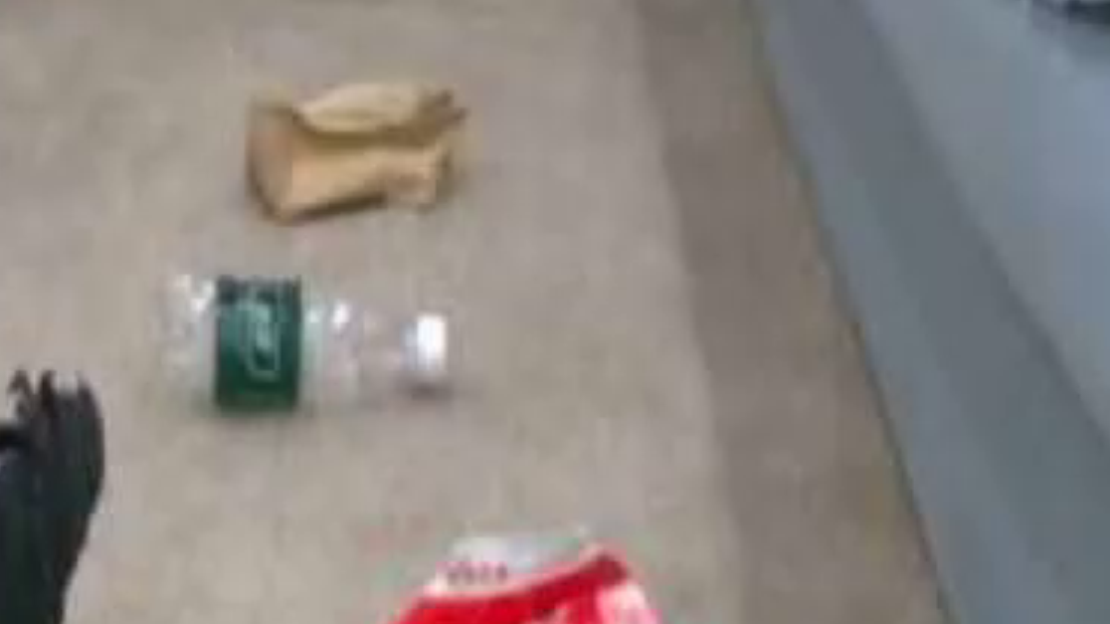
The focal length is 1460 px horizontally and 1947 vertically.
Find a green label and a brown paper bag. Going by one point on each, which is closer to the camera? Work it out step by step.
Green label: at (255, 312), depth ≈ 90.7 cm
Brown paper bag: at (356, 147), depth ≈ 117.2 cm
Depths: 90.7 < 117.2
Answer: green label
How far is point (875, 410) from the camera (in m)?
1.01
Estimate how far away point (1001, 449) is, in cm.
73.7
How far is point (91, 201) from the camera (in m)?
1.14
